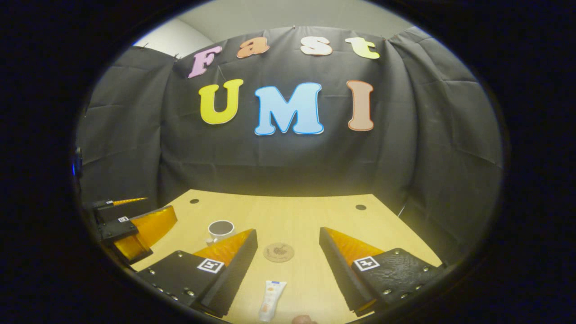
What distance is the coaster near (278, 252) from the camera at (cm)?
36.2 cm
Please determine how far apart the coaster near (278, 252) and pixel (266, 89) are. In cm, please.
85.1 cm
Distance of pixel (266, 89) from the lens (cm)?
69.8 cm
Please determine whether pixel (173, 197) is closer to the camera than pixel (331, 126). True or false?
false
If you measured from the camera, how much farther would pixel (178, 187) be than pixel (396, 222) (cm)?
45.3 cm
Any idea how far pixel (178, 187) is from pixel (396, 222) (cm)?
139.9 cm
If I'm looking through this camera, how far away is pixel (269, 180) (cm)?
81.2 cm
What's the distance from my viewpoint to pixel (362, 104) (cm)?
63.6 cm
